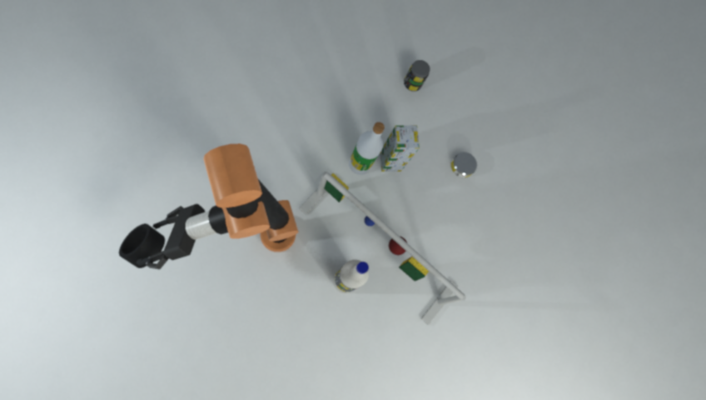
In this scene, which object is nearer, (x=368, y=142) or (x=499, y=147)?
(x=368, y=142)

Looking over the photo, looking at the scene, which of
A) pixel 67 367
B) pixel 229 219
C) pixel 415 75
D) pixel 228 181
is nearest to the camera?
pixel 228 181

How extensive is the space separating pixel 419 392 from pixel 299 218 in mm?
642

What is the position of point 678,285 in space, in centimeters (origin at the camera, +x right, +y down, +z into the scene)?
(114.0, 29.8, 171.2)

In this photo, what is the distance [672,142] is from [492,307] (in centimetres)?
100.1

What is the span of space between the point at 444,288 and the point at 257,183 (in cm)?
88.6

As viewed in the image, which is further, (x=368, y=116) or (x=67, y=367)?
(x=368, y=116)

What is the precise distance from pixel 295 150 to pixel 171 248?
0.67 metres

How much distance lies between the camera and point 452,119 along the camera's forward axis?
1743 millimetres

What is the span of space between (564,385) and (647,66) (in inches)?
51.05

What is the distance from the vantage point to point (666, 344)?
1.64m

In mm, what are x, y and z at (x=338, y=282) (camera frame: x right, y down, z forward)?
(-42, 238, 1420)

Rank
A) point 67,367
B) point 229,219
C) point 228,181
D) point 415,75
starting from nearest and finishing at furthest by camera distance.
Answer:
point 228,181
point 229,219
point 67,367
point 415,75

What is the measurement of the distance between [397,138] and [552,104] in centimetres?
74.6

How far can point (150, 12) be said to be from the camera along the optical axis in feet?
5.45

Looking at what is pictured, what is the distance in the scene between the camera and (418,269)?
1393 mm

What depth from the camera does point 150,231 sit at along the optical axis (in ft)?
3.68

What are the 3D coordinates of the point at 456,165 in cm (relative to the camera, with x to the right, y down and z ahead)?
(35.1, -11.7, 165.7)

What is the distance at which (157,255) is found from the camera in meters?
1.07

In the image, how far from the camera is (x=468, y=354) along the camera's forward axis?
1.52m

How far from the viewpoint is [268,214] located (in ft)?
3.64

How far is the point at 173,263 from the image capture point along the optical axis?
4.768 feet
